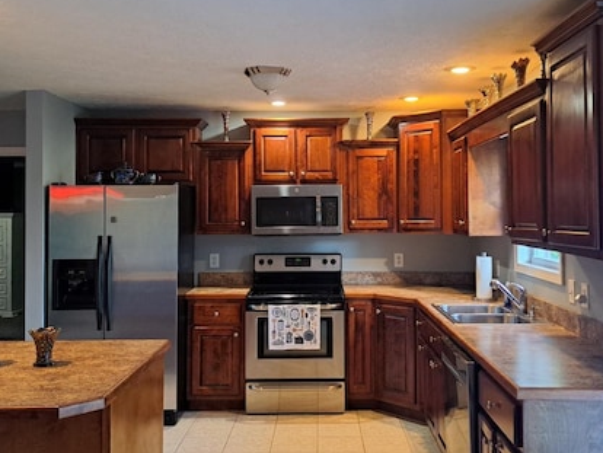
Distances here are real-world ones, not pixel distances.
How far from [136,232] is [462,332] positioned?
2424 mm

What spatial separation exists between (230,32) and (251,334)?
2.34m

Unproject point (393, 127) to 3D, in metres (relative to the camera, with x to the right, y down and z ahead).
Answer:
(0.75, -0.80, 4.51)

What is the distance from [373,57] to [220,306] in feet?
7.27

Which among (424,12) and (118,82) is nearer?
(424,12)

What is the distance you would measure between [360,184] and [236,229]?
106 cm

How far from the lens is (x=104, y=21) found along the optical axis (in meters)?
2.48

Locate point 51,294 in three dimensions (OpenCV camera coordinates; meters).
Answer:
(-1.76, 0.48, 4.07)

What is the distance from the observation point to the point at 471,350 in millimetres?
2504

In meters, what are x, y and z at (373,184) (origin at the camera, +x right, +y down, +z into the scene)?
(0.58, -0.34, 4.49)

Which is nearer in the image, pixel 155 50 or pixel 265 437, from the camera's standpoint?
pixel 155 50

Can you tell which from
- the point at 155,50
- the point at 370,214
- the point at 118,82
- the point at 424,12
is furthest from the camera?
the point at 370,214

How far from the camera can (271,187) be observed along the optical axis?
14.5ft

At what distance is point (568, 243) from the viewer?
7.05ft

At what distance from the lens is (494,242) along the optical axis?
13.6ft

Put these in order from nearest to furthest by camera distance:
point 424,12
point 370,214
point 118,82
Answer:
1. point 424,12
2. point 118,82
3. point 370,214

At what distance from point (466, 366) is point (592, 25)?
1490 millimetres

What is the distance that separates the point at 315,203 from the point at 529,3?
96.7 inches

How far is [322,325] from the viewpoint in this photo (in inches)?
167

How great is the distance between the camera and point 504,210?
3.50 meters

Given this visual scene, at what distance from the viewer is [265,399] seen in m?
4.23

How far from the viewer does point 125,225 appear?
4097mm

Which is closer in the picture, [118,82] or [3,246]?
[118,82]
